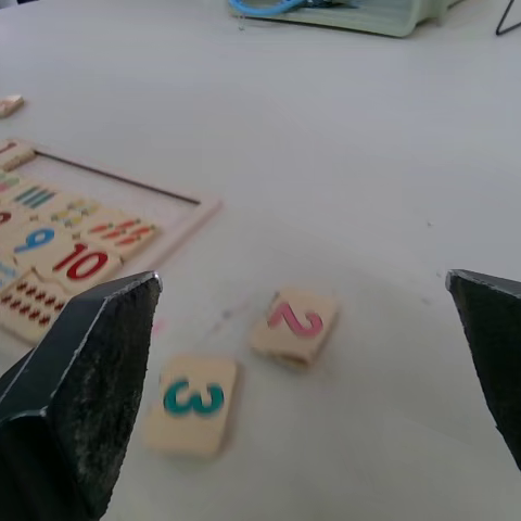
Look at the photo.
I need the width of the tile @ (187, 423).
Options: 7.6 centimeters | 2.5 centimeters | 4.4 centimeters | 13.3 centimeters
2.5 centimeters
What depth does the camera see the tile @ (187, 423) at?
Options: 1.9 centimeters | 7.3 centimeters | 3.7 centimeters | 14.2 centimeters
14.2 centimeters
